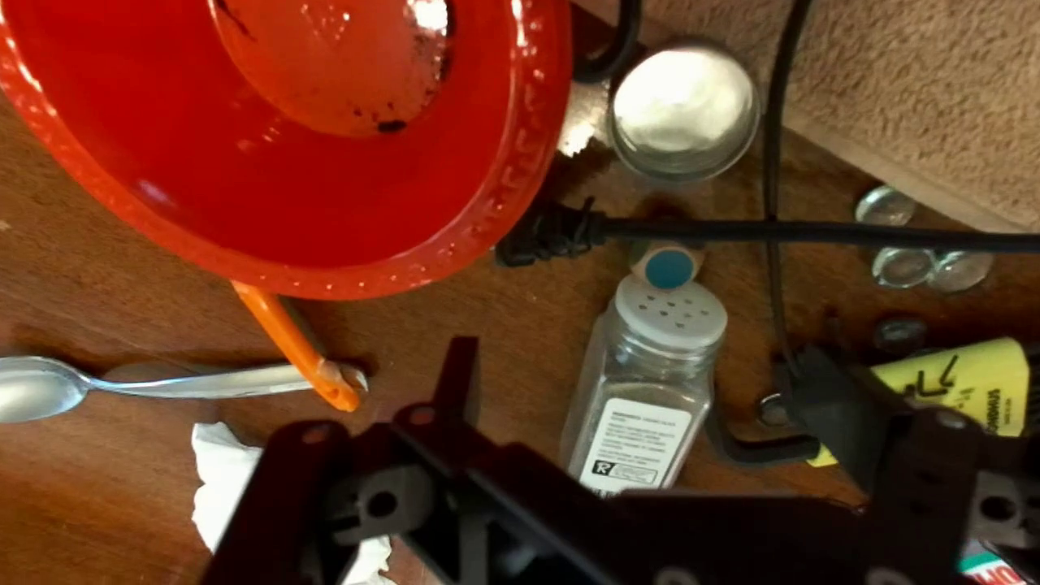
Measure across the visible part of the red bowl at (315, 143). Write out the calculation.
Actual size: about 14.0 cm
Edge pixels: (50, 149), (553, 149)
Size in pixels = 553 - 50 = 503 px
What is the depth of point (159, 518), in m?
0.368
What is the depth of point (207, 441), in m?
0.289
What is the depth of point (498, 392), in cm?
27.0
